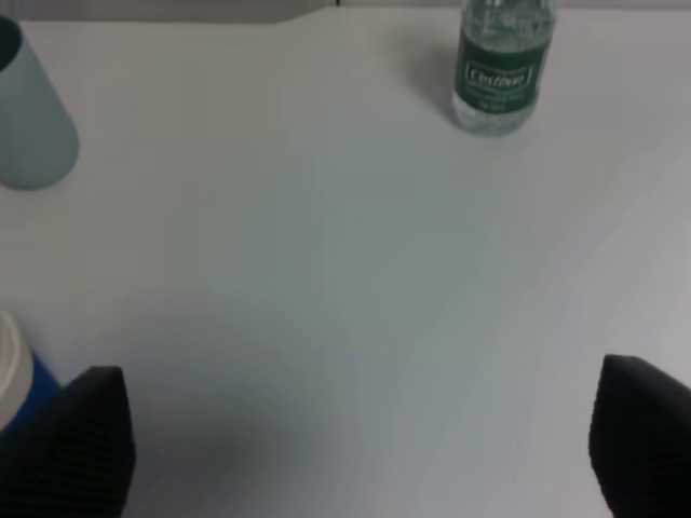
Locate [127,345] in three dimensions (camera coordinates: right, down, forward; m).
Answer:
(-0.125, 0.050, 0.375)

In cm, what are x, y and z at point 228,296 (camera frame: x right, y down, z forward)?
(-7.2, 2.3, 39.4)

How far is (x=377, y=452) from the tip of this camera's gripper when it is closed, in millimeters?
231

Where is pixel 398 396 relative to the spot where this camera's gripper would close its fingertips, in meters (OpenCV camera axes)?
(0.025, 0.045, 0.237)

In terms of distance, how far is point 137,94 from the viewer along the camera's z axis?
49.3 centimetres

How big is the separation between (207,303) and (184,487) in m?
0.106

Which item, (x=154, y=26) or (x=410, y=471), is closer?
(x=410, y=471)

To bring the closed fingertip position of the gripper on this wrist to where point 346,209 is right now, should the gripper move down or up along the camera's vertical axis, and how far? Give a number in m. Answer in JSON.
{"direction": "up", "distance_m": 0.062}

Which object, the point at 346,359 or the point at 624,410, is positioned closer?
the point at 624,410

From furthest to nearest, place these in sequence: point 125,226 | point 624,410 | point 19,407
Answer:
point 125,226, point 19,407, point 624,410

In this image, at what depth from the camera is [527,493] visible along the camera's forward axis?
1.080 feet

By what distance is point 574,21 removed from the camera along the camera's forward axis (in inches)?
21.38

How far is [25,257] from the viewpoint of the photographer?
0.410 metres

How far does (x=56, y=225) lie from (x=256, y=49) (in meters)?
0.208

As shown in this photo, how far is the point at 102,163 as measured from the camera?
1.490ft

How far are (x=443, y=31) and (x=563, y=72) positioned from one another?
3.96 inches

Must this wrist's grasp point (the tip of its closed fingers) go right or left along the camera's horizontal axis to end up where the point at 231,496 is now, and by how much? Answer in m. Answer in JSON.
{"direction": "left", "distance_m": 0.060}

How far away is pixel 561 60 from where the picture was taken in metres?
0.515

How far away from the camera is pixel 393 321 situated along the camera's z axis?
38.4cm

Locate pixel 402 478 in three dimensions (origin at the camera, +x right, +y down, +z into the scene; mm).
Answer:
(27, 111, 333)

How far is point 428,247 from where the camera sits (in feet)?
1.357

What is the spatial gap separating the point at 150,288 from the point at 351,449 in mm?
155

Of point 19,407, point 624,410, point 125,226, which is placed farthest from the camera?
point 125,226

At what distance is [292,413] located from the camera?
352 millimetres

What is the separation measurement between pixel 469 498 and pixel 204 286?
19.1 centimetres

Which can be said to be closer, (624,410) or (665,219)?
(624,410)

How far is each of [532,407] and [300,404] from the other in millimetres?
124
